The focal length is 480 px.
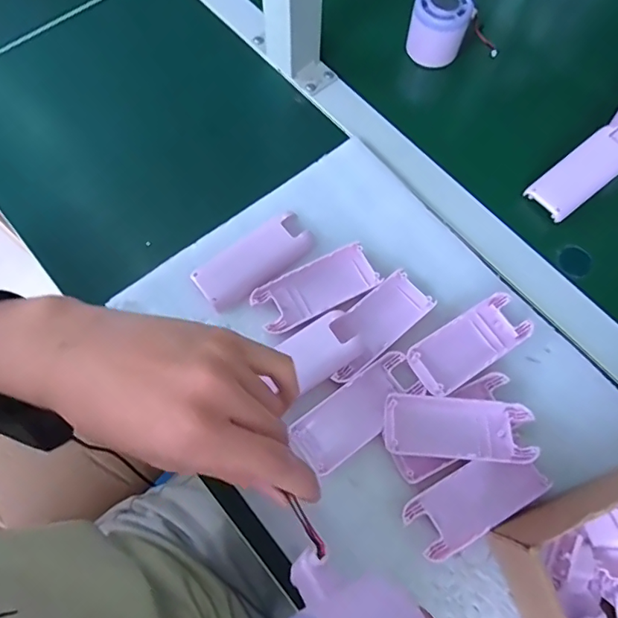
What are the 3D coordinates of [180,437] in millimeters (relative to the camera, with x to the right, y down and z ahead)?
(-55, 55, 208)

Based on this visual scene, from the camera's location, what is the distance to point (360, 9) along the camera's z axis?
582 millimetres

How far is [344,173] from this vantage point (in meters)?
0.44

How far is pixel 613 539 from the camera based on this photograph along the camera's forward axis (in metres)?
0.32

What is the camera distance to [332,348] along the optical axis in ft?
1.20

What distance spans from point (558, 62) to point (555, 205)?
1.793 ft

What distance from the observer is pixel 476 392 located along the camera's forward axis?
1.211 feet

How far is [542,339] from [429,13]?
33.1 cm

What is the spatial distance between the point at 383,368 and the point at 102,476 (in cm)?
35.9

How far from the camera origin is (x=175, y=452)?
0.682 ft

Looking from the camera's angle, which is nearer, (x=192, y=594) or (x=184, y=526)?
(x=192, y=594)

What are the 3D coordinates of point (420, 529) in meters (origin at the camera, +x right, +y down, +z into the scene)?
(0.079, 0.156, 0.343)

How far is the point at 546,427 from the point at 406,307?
0.14 meters

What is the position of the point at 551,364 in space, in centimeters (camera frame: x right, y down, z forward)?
(19.5, 4.5, 39.0)

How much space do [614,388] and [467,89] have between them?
2.072ft

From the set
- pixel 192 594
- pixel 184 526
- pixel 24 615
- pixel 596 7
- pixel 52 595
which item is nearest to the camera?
pixel 24 615

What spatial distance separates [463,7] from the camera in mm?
468

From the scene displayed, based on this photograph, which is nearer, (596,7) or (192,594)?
(192,594)

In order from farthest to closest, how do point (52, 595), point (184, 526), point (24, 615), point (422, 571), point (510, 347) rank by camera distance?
point (184, 526)
point (510, 347)
point (422, 571)
point (52, 595)
point (24, 615)

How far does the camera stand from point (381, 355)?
14.78 inches

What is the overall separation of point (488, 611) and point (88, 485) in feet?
1.36

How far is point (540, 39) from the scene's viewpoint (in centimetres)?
79.7

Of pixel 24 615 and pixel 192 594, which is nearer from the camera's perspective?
pixel 24 615
